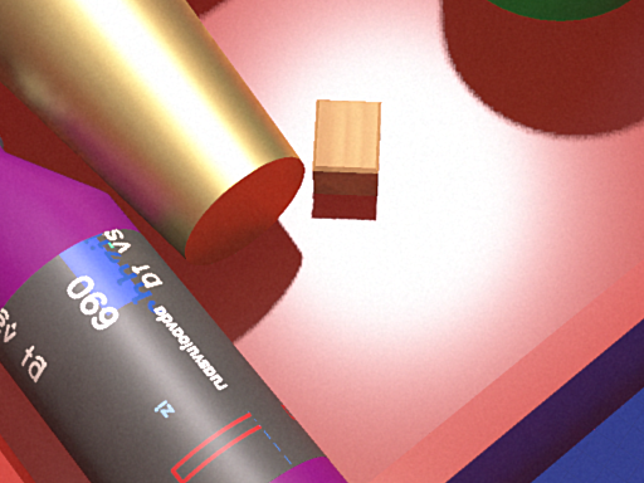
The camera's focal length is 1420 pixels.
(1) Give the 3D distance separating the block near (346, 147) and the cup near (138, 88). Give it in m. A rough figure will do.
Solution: 0.08
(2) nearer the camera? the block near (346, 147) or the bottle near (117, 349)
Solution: bottle
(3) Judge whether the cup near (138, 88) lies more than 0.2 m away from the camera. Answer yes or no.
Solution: yes
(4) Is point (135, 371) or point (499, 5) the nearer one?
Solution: point (135, 371)
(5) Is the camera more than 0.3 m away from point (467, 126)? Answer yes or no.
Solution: yes
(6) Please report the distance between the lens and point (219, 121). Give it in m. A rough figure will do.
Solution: 0.46
